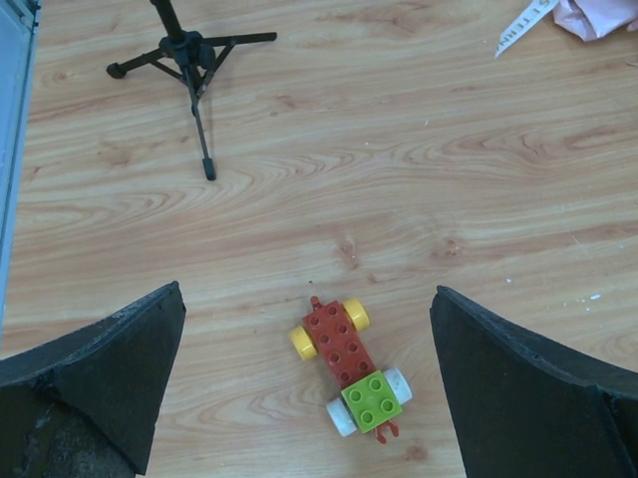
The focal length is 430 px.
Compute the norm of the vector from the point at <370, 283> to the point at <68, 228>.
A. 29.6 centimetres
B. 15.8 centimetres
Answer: A.
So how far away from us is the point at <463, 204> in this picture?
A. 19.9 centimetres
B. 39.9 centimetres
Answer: B.
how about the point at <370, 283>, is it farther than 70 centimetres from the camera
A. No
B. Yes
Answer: A.
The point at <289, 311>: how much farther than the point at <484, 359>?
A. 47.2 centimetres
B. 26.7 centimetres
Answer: B.
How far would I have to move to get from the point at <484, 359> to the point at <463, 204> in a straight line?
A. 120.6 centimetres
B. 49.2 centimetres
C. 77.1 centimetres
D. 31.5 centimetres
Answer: D.
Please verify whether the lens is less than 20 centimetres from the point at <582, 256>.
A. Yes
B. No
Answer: B.
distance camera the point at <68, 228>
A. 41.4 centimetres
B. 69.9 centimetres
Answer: A.
